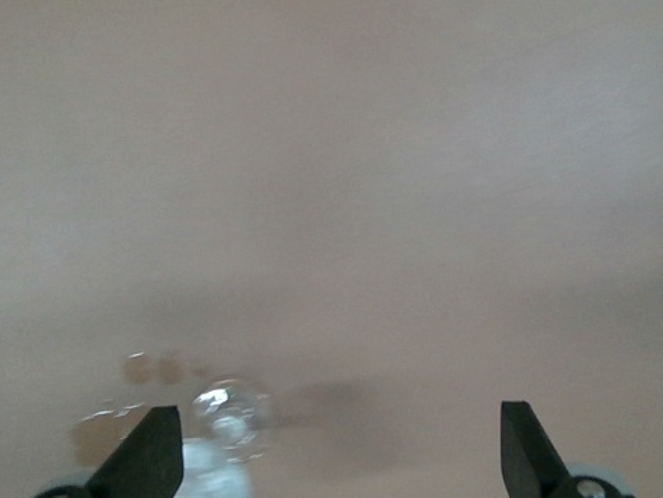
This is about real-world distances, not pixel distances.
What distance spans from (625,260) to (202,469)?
1.175 ft

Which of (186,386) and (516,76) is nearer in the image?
(516,76)

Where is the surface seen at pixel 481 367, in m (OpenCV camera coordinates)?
(0.125, 0.098, 0.447)

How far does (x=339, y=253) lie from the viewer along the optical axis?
0.45 metres

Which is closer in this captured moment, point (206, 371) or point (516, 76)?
point (516, 76)

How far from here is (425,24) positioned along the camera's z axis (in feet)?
1.41

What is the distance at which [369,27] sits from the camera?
0.43m

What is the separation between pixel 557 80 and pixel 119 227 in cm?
38.0

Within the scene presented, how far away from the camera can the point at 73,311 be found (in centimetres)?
46.1

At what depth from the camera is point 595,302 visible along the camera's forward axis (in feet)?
1.44

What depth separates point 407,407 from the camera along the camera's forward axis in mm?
453

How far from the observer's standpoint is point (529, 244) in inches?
17.24

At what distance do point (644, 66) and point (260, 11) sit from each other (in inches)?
12.68

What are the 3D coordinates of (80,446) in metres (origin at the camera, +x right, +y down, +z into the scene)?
(-0.204, 0.161, 0.468)

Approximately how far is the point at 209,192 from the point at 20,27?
20.2cm

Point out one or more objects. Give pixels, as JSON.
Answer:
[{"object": "glass", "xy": [213, 473]}]

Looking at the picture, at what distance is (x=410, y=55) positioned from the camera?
432 millimetres
